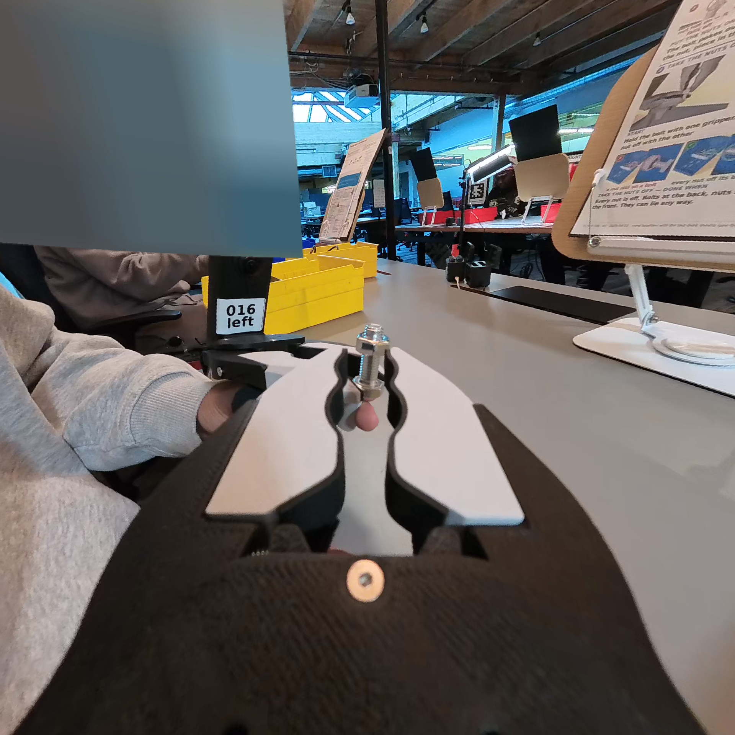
Figure out whether the surface at <386, 261> or the surface at <28, 596> is nearer the camera.
Options: the surface at <28, 596> | the surface at <386, 261>

the surface at <28, 596>

ok so the surface at <55, 341> and the surface at <331, 265>, which one is further away from the camera in this shot
Options: the surface at <55, 341> | the surface at <331, 265>

the surface at <331, 265>

Which of the surface at <259, 485> and the surface at <128, 392> is the camera farther from?
Options: the surface at <128, 392> | the surface at <259, 485>

the surface at <128, 392>

What's the camera depth reading for the surface at <433, 471>?
Options: 75 millimeters | 45 millimeters

75 millimeters

The surface at <433, 471> to the surface at <28, 596>, how far?
Options: 263 millimeters | 1181 millimeters | 124 millimeters | 557 millimeters

263 millimeters

